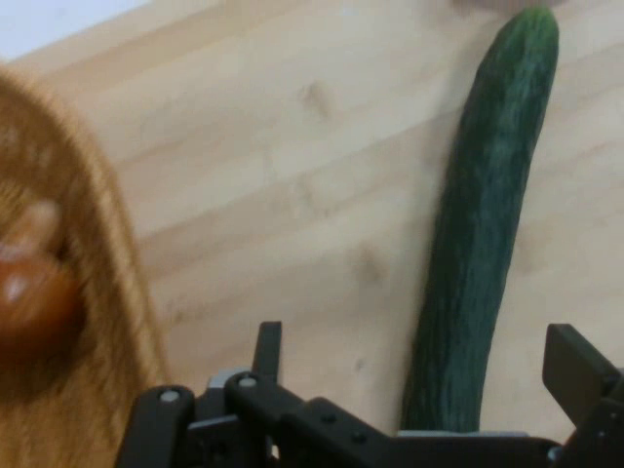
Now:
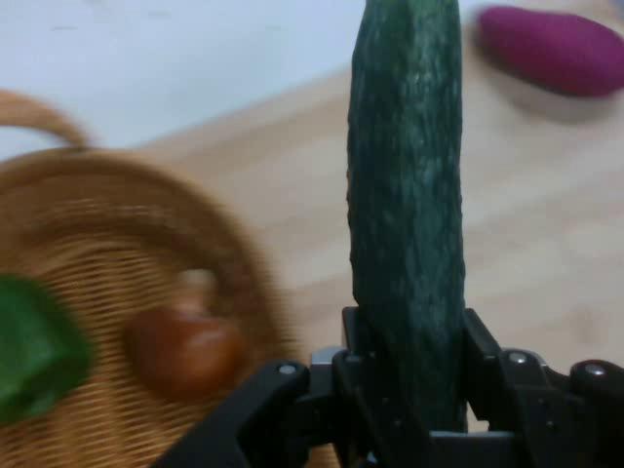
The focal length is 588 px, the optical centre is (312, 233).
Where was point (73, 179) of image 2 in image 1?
out of view
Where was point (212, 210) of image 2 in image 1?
[40, 117]
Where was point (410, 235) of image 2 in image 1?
moved
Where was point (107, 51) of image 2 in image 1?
out of view
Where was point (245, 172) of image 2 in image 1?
[114, 90]
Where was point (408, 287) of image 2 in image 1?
moved
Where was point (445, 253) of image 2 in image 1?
moved
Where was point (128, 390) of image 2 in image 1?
out of view
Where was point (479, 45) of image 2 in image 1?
out of view
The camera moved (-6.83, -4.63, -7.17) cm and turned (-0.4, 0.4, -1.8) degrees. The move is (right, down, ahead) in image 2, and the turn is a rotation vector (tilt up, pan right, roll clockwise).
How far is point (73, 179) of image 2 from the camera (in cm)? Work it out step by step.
Same point in image 1: out of view, so can't triangulate
Depth by eye: about 36.5 cm
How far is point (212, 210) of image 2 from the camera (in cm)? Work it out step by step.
Same point in image 1: (40, 117)
Lens distortion: small
With the camera's turn undone = (40, 117) rotated by (0.4, -0.4, 1.8) degrees = (38, 104)
Shift in x = 38 - 212 = -174 px
Pixels from centre = 38 - 312 = -274 px
Depth = (focal length * move right - pixels from centre * move ahead) / shift = (588 * (-6.83) - (-274) * (-7.17)) / (-174) = (-4016.04 - 1964.58) / (-174) = -5980.62 / (-174) = 34.4 cm
